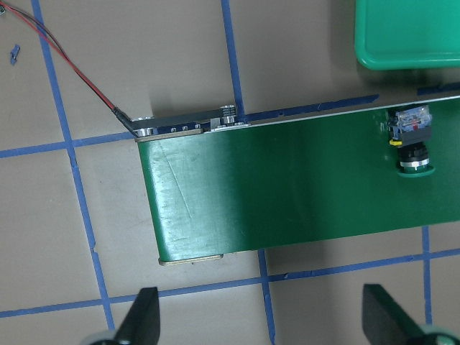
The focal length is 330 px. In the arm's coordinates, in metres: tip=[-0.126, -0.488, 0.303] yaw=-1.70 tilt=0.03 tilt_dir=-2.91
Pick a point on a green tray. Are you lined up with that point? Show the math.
Green tray: pixel (399, 34)
Where the gripper would land: (241, 193)
Gap right in the picture ~ 0.211 m
Gap up in the picture ~ 0.193 m
Picture right, in the arm's axes = (cos(yaw), sin(yaw)) = (cos(-1.70), sin(-1.70)) = (-0.129, -0.992)
Picture up, in the arm's axes = (-sin(yaw), cos(yaw)) = (0.992, -0.129)
Move = gap right * picture right + gap up * picture up = 0.211 * (-0.129, -0.992) + 0.193 * (0.992, -0.129) = (0.164, -0.234) m
New position = tip + move = (-0.126, -0.488) + (0.164, -0.234) = (0.038, -0.722) m
Distance to move = sqrt(0.164**2 + (-0.234)**2) = 0.286 m
Lined up (within 0.02 m)? 0.286 >= 0.02, so no
